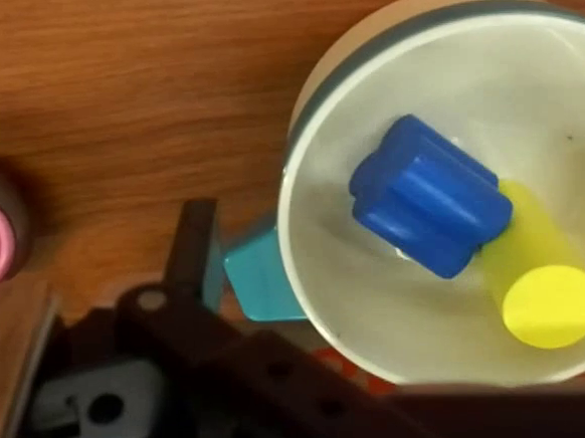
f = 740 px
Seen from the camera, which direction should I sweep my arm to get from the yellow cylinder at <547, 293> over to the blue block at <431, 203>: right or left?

left

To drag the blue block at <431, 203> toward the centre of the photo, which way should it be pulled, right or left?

left

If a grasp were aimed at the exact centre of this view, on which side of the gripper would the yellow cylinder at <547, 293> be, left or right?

right

